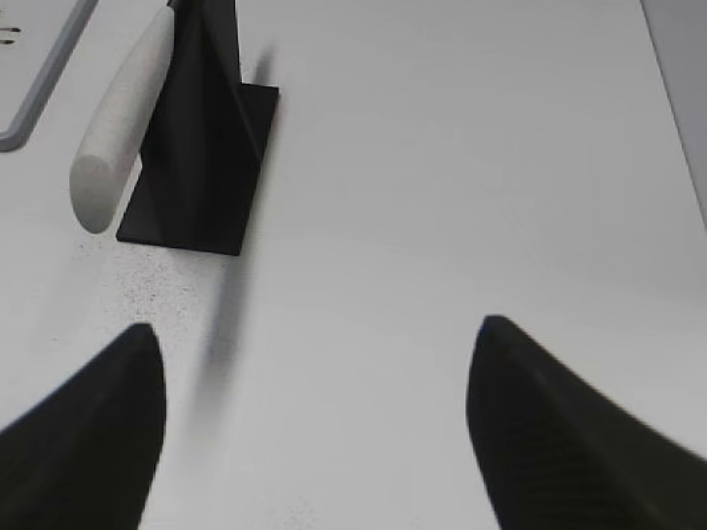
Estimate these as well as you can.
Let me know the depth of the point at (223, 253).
40.8 centimetres.

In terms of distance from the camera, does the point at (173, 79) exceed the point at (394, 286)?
No.

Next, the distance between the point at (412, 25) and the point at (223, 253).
27.5 centimetres.

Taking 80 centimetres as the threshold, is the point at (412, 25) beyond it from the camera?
No.

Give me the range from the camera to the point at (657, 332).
40.3 centimetres.

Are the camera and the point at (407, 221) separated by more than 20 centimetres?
Yes.

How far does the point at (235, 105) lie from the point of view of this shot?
40.6 centimetres.

